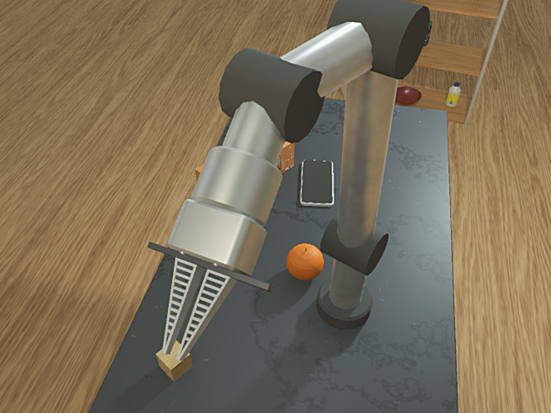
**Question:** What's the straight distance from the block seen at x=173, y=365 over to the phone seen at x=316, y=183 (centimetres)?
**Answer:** 50.6 cm.

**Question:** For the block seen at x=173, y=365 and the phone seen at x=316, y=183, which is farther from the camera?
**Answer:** The phone.

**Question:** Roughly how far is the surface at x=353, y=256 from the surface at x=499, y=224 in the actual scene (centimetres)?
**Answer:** 172.8 cm.

